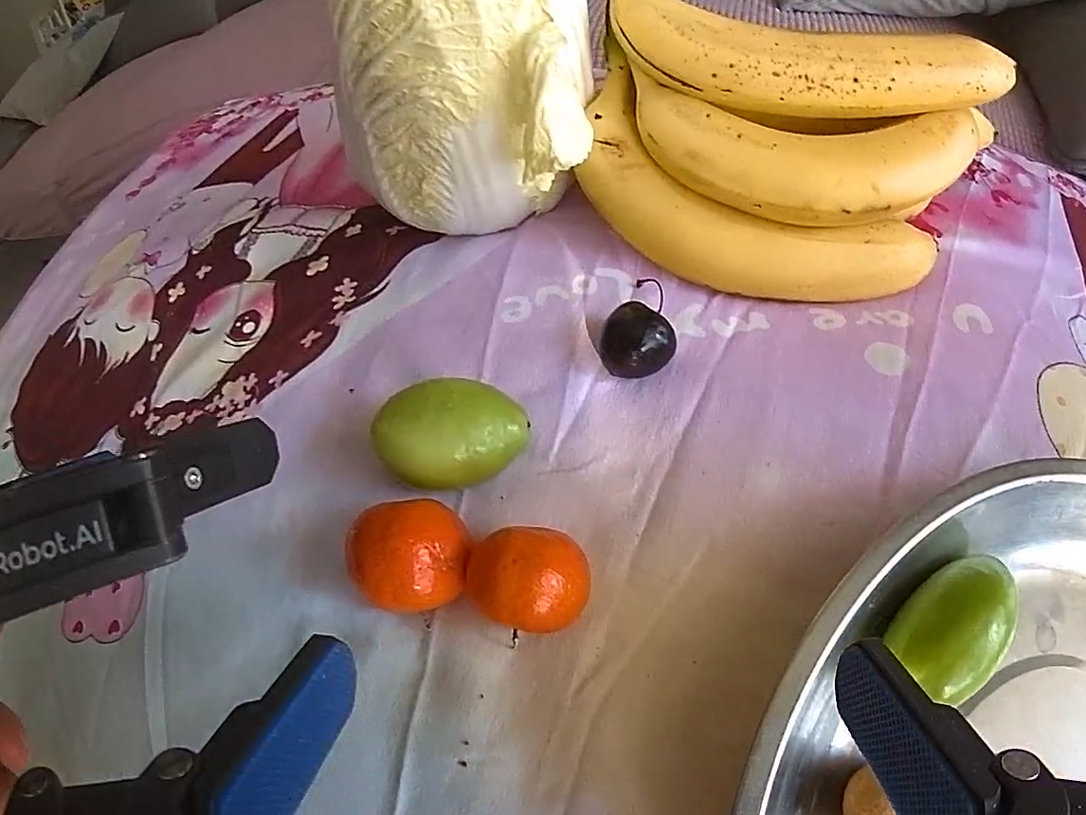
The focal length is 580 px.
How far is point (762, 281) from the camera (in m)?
0.224
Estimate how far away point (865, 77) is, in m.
0.168
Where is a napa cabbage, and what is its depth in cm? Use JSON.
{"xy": [462, 77], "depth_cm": 16.5}
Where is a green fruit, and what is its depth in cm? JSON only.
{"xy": [450, 434], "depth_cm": 18.2}
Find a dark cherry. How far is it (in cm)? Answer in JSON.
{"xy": [638, 342], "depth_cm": 20.6}
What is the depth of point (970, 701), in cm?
15.1
